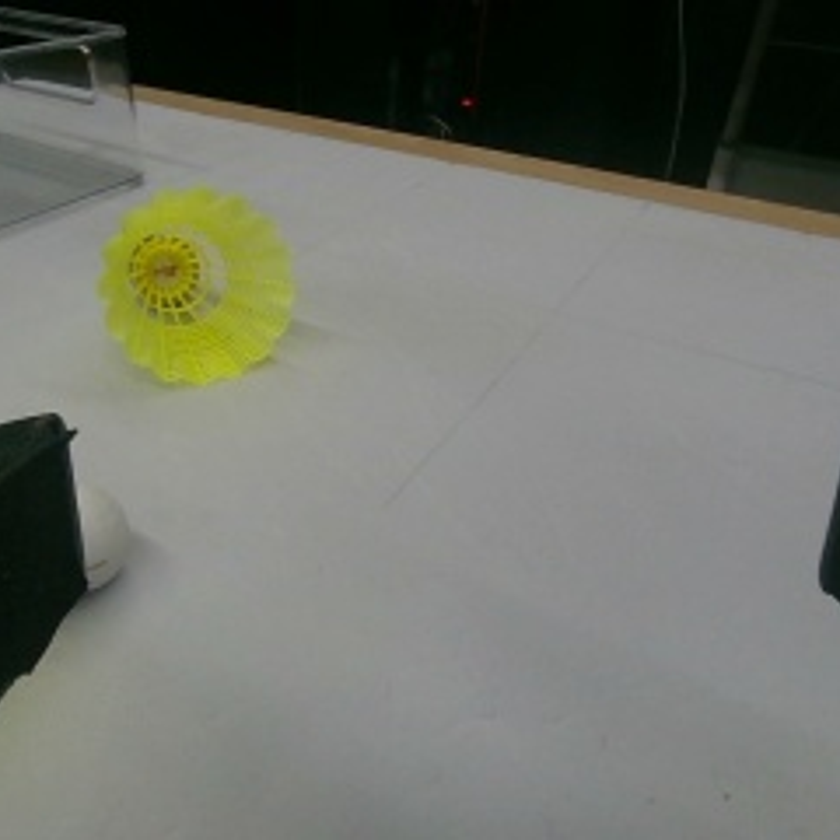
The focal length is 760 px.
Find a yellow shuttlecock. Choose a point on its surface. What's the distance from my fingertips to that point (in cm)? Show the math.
Where the fingertips would meet: pixel (447, 464), depth ≈ 11.2 cm
Yellow shuttlecock: pixel (194, 281), depth ≈ 26.6 cm
Ahead = object depth − fingertip depth = 26.6 − 11.2 = 15.4 cm
Right of the fingertips ≈ -7.6 cm
Down from the fingertips ≈ -5.5 cm
Distance = √(ahead² + right² + down²) = √(15.4² + (-7.6)² + (-5.5)²) = 18.0 cm
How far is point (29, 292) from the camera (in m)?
0.310
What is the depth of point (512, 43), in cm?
164.9
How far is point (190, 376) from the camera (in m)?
0.257
